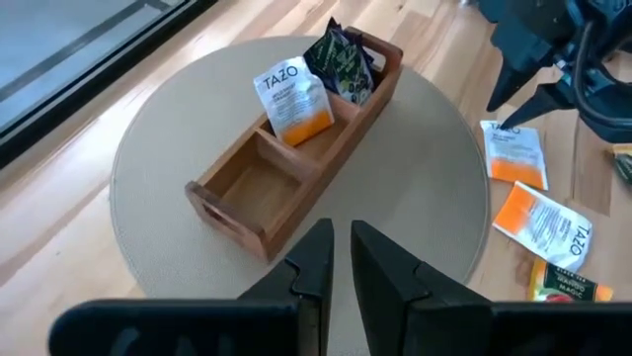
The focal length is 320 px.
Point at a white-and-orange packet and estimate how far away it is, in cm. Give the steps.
Position in the image: (291, 99)
Endpoints: (266, 114), (323, 85)
Span in pixels = √((323 − 266)² + (114 − 85)²) = 64 px
True span ≈ 6.2 cm
Depth = focal length × true span ÷ span in pixels = 320 × 6.2 ÷ 64 = 31.0 cm
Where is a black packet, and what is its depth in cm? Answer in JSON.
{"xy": [340, 64], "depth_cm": 31.5}
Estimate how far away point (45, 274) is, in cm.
25.8
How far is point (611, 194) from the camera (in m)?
0.338
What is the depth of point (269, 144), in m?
0.283
